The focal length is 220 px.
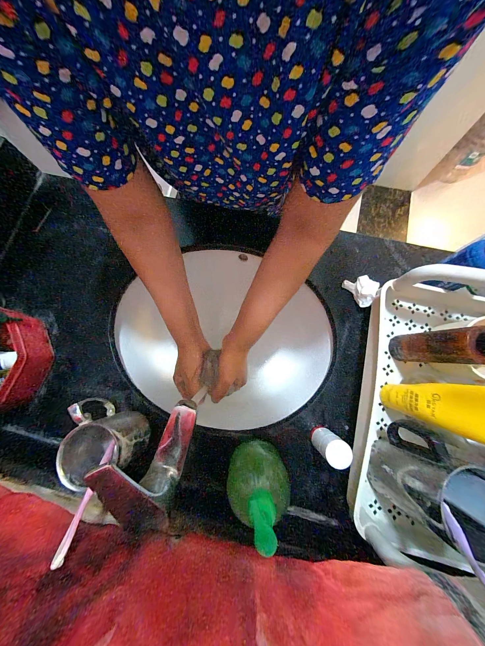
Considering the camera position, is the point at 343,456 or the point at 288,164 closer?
the point at 288,164

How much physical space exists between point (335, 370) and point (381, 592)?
0.860 feet

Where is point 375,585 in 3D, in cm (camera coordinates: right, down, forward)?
(10.4, 20.6, 17.1)

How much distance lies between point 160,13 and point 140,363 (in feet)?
1.58

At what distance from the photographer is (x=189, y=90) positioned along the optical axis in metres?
0.19

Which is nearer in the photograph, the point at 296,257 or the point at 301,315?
the point at 296,257

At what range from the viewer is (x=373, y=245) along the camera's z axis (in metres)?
0.43

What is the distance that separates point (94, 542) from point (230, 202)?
0.43m

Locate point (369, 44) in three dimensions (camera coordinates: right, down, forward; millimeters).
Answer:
(80, -176, 138)

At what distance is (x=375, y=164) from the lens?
21.0 cm

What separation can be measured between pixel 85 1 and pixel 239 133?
0.12 meters

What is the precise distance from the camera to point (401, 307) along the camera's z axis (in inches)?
14.41

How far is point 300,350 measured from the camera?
0.48 m

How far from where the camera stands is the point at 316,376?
1.458ft

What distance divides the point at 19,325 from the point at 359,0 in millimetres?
528

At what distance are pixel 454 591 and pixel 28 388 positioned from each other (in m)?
0.57

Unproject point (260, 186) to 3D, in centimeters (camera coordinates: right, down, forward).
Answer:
(2.2, -16.6, 26.6)

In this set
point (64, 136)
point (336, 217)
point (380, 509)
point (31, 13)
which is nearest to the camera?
point (31, 13)

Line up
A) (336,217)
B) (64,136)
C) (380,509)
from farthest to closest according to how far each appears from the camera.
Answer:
1. (380,509)
2. (336,217)
3. (64,136)

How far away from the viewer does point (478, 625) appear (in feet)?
0.47

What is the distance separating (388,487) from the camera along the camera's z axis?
30.1cm

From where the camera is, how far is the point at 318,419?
37.3cm

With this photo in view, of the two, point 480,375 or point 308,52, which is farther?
point 480,375
